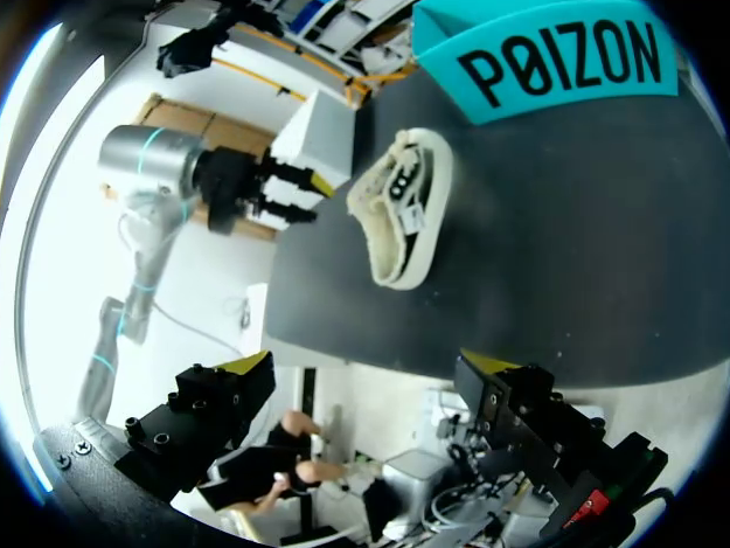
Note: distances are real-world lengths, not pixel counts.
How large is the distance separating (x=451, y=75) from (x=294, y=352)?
4.628 ft

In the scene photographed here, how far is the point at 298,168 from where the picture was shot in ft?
1.00

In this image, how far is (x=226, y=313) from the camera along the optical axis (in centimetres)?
141.2

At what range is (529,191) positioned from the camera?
24.2 centimetres

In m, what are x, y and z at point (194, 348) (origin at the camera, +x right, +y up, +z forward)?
(-1.078, -0.479, 1.246)

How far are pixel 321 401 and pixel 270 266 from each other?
42.19 inches

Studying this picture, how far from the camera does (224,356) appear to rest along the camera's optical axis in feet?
4.51

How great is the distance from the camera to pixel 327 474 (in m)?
0.98

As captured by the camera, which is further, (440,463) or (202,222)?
(202,222)

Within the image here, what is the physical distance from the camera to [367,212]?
1.152 feet

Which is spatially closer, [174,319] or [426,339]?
[426,339]

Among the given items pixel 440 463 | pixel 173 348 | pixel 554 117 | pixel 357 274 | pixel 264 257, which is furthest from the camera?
pixel 264 257

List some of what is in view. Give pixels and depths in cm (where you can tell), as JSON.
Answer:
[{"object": "shoe", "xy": [407, 207], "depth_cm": 30.6}, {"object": "shoebox", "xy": [553, 56]}]

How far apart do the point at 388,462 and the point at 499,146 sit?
1.08 metres

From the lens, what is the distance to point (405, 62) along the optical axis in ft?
5.35

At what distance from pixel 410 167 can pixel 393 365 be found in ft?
0.93

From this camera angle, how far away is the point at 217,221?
254 millimetres

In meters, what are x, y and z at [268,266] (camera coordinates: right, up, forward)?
(-0.665, 0.046, 1.612)
